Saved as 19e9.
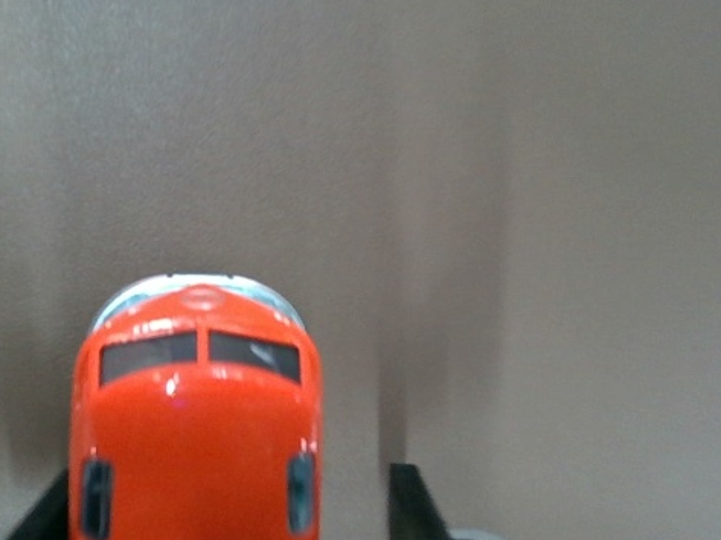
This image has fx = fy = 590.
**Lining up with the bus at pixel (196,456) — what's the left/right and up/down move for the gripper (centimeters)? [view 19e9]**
I'd say 0.4 cm left and 3.4 cm up.

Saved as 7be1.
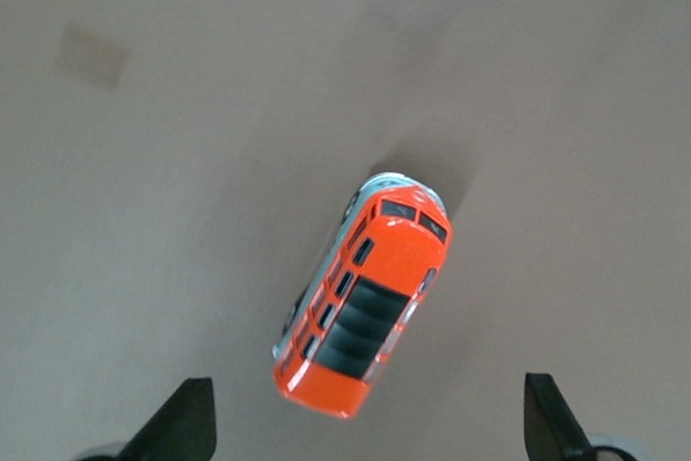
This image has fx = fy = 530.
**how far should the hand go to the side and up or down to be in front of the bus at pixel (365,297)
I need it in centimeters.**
I'd say 0.8 cm left and 0.5 cm up.

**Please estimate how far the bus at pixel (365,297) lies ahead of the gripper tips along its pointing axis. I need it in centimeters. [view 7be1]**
7.8 cm.

